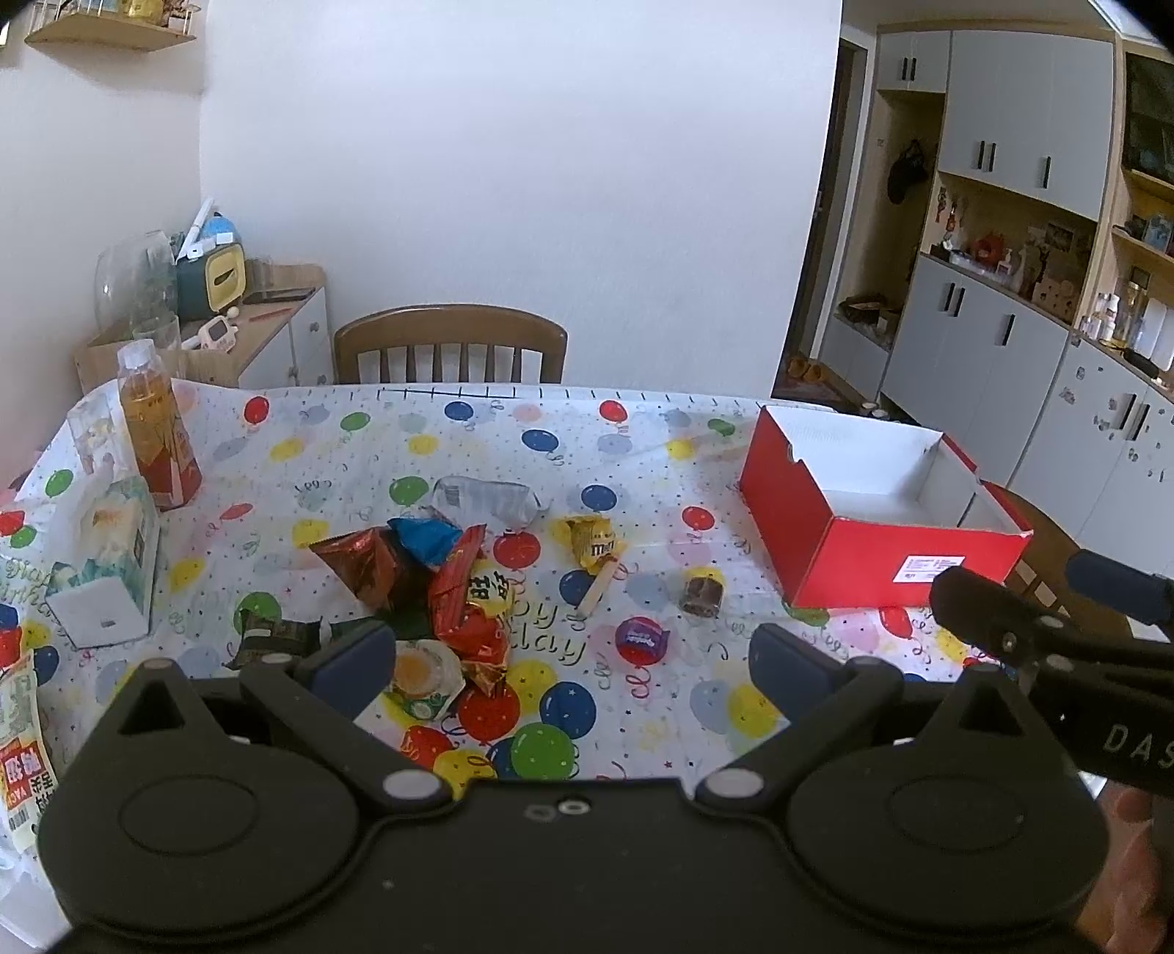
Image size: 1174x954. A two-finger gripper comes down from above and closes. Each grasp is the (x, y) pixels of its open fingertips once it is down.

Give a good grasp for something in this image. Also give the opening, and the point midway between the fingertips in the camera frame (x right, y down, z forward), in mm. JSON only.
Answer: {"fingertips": [[560, 550], [623, 550]], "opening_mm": 58, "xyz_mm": [13, 45, 496]}

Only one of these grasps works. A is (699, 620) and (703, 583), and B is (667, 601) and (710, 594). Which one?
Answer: A

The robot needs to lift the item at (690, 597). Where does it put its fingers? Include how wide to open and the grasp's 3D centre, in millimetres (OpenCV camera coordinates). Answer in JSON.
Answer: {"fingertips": [[673, 589], [734, 607]], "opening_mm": 57, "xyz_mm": [110, 85, 466]}

